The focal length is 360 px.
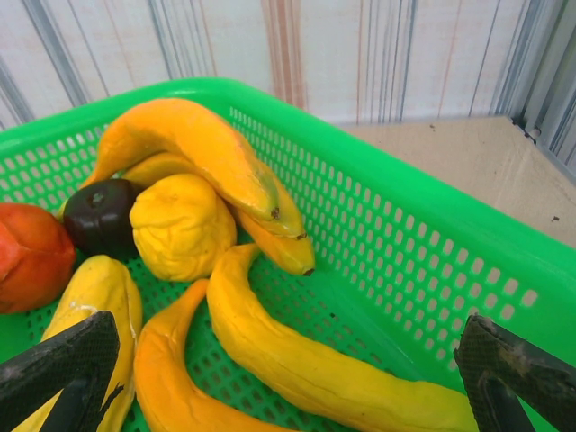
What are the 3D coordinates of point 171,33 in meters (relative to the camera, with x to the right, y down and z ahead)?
(-0.129, -0.203, 0.397)

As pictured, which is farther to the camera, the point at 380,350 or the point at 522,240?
the point at 380,350

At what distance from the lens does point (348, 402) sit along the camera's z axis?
15.9cm

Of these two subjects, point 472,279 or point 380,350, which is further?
point 380,350

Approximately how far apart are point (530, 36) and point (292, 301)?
0.392 metres

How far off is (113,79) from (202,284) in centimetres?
32.8

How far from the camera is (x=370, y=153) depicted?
0.636 ft

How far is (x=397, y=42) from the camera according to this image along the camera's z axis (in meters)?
0.397

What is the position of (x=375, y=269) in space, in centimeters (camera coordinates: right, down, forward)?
(5.2, 3.2, 20.6)

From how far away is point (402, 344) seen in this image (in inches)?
8.03

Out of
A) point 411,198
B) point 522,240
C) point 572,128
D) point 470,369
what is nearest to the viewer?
point 470,369

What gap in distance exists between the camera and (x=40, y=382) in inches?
2.64

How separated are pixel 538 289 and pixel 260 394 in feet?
0.468

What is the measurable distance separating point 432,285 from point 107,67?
433 millimetres

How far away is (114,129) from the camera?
0.260 m

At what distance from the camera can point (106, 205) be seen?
0.249 metres

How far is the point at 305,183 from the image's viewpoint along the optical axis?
0.236 m

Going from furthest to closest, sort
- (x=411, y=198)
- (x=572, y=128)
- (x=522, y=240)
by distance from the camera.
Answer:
(x=572, y=128) → (x=411, y=198) → (x=522, y=240)

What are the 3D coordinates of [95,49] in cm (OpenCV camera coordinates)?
(-22.1, -19.1, 40.9)

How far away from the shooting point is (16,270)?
0.705ft

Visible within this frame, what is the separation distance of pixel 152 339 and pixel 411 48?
394 millimetres

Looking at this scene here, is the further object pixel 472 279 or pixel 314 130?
pixel 314 130

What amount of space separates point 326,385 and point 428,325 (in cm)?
6.4
